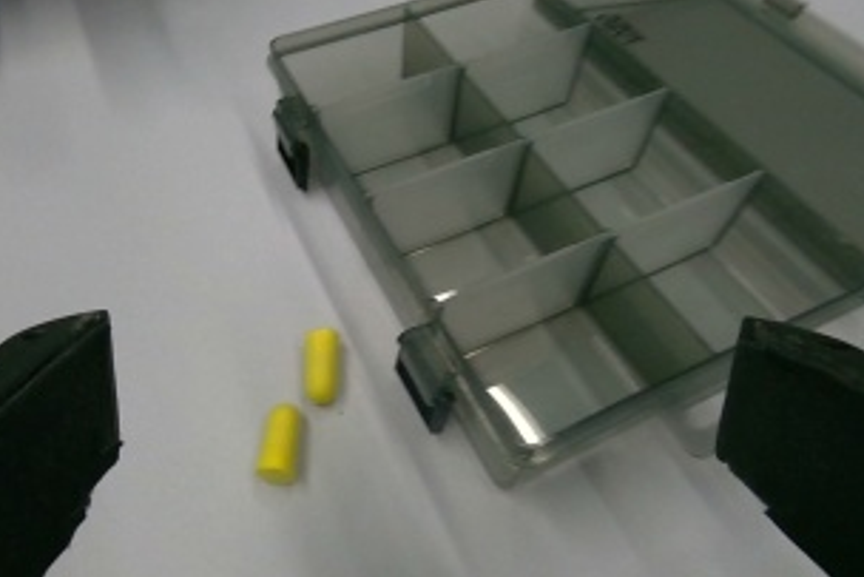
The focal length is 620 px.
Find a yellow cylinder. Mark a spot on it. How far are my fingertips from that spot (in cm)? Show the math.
Where the fingertips would meet: at (403, 320), depth ~ 11.2 cm
Yellow cylinder: at (282, 430), depth ~ 19.6 cm
Forward = object depth - fingertip depth = 19.6 - 11.2 = 8.4 cm
Right of the fingertips ~ -3.1 cm
Down from the fingertips ~ 4.0 cm
Straight-line distance = sqrt(forward**2 + right**2 + down**2) = sqrt(8.4**2 + (-3.1)**2 + 4.0**2) = 9.8 cm
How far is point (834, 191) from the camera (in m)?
0.25
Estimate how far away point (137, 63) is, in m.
0.32
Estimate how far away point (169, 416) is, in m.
0.21
